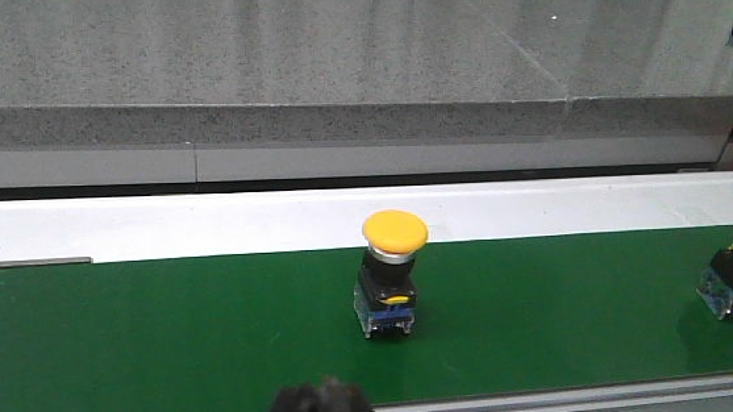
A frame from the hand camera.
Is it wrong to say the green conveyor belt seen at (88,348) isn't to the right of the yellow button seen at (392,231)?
no
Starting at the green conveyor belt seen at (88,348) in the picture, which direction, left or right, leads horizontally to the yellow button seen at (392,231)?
right
